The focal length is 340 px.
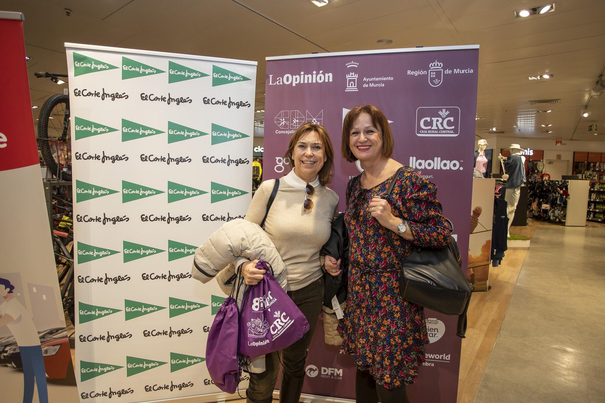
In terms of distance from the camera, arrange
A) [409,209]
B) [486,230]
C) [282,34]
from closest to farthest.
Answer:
1. [409,209]
2. [486,230]
3. [282,34]

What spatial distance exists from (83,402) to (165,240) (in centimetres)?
108

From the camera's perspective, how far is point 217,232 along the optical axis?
151 cm

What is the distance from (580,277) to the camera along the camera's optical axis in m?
5.19

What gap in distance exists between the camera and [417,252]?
56.4 inches

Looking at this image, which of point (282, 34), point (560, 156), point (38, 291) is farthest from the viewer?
point (560, 156)

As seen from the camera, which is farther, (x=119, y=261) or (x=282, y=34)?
(x=282, y=34)

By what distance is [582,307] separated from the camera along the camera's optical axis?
13.2 feet

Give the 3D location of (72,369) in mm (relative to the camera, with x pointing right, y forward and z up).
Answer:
(-1267, 1939, -924)

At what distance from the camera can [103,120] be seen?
2006 mm

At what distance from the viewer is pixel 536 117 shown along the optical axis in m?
11.0

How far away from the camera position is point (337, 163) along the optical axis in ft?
7.02

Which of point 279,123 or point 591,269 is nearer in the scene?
point 279,123

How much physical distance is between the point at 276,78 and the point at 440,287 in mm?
1601

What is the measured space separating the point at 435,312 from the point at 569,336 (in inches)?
88.7

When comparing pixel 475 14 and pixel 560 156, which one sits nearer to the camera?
pixel 475 14

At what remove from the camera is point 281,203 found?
160 centimetres

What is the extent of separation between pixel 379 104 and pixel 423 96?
0.85 feet

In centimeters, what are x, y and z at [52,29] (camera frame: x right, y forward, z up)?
(-371, 520, 256)

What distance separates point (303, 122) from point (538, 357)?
9.30 feet

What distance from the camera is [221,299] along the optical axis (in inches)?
88.5

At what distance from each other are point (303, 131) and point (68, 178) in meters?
2.53

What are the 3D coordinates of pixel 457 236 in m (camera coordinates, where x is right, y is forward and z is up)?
(0.93, 2.03, -0.21)
